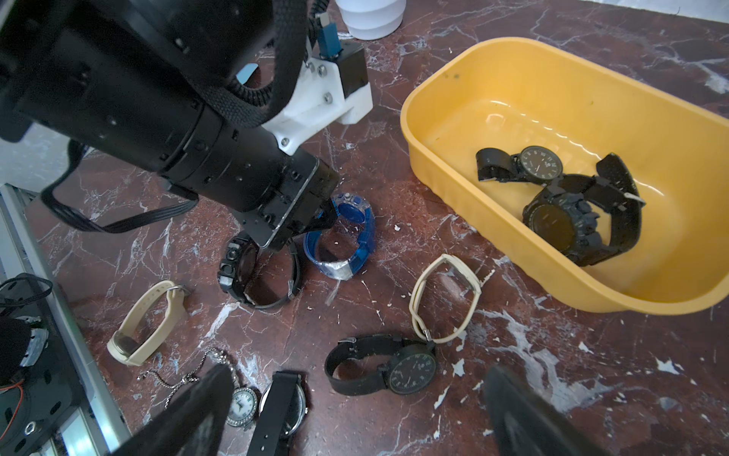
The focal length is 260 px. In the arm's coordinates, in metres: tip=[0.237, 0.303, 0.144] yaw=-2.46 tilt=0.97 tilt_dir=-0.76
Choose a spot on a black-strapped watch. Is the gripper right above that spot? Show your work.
Black-strapped watch: pixel (406, 374)
Spot straight below the gripper: (383, 378)
Gap right in the picture ≈ 0.016 m
Gap up in the picture ≈ 0.002 m
Picture right, in the arm's axes = (cos(yaw), sin(yaw)) = (cos(-2.46), sin(-2.46)) = (-0.777, -0.630)
Picture up, in the arm's axes = (-sin(yaw), cos(yaw)) = (0.630, -0.777)
Move = gap right × picture right + gap up × picture up = 0.016 × (-0.777, -0.630) + 0.002 × (0.630, -0.777) = (-0.011, -0.012) m
Goal = tip + move = (0.237, 0.303) + (-0.011, -0.012) = (0.226, 0.291) m
Distance to move = √((-0.011)² + (-0.012)²) = 0.016 m
Lined up (within 0.02 m)? 0.016 < 0.02, so yes
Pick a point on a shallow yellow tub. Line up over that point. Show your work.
Shallow yellow tub: pixel (515, 95)
Spot straight below the gripper: (383, 378)
Gap right in the picture ≈ 0.156 m
Gap up in the picture ≈ 0.259 m
Picture right, in the arm's axes = (cos(yaw), sin(yaw)) = (cos(-2.46), sin(-2.46)) = (-0.777, -0.630)
Picture up, in the arm's axes = (-sin(yaw), cos(yaw)) = (0.630, -0.777)
Move = gap right × picture right + gap up × picture up = 0.156 × (-0.777, -0.630) + 0.259 × (0.630, -0.777) = (0.042, -0.300) m
Goal = tip + move = (0.237, 0.303) + (0.042, -0.300) = (0.279, 0.003) m
Distance to move = √(0.042² + (-0.300)²) = 0.303 m
Lined up to begin with (within 0.02 m)? 0.303 ≥ 0.02, so no
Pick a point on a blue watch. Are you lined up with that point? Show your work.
Blue watch: pixel (353, 206)
Spot straight below the gripper: (383, 378)
Gap right in the picture ≈ -0.023 m
Gap up in the picture ≈ 0.136 m
Picture right, in the arm's axes = (cos(yaw), sin(yaw)) = (cos(-2.46), sin(-2.46)) = (-0.777, -0.630)
Picture up, in the arm's axes = (-sin(yaw), cos(yaw)) = (0.630, -0.777)
Move = gap right × picture right + gap up × picture up = -0.023 × (-0.777, -0.630) + 0.136 × (0.630, -0.777) = (0.104, -0.091) m
Goal = tip + move = (0.237, 0.303) + (0.104, -0.091) = (0.341, 0.212) m
Distance to move = √(0.104² + (-0.091)²) = 0.138 m
Lined up (within 0.02 m)? 0.138 ≥ 0.02, so no
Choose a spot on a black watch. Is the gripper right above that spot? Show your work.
Black watch: pixel (535, 165)
Spot straight below the gripper: (383, 378)
Gap right in the picture ≈ 0.155 m
Gap up in the picture ≈ 0.172 m
Picture right, in the arm's axes = (cos(yaw), sin(yaw)) = (cos(-2.46), sin(-2.46)) = (-0.777, -0.630)
Picture up, in the arm's axes = (-sin(yaw), cos(yaw)) = (0.630, -0.777)
Move = gap right × picture right + gap up × picture up = 0.155 × (-0.777, -0.630) + 0.172 × (0.630, -0.777) = (-0.012, -0.231) m
Goal = tip + move = (0.237, 0.303) + (-0.012, -0.231) = (0.225, 0.072) m
Distance to move = √((-0.012)² + (-0.231)²) = 0.231 m
Lined up (within 0.02 m)? 0.231 ≥ 0.02, so no
